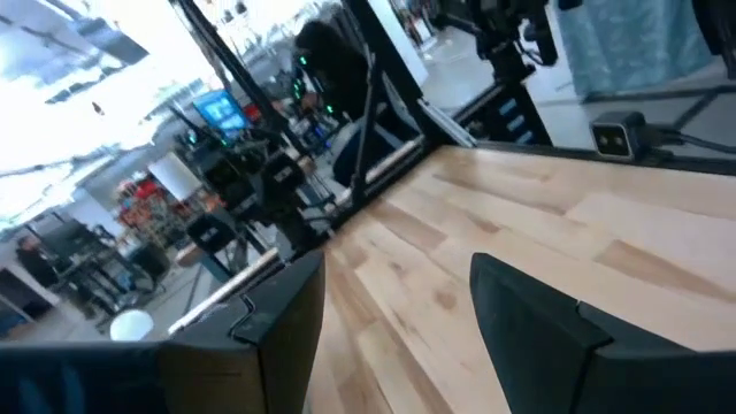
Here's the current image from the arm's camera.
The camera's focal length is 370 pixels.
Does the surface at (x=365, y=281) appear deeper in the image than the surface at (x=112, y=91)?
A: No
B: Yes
A
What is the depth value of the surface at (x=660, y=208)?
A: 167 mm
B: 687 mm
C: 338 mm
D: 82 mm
C
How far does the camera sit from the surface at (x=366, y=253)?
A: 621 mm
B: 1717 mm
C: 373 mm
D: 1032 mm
A
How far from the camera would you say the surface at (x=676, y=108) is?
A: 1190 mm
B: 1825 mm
B
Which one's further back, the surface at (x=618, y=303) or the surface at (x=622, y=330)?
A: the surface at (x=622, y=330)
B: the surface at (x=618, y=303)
B
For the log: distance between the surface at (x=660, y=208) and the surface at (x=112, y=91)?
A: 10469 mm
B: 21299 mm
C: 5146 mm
C
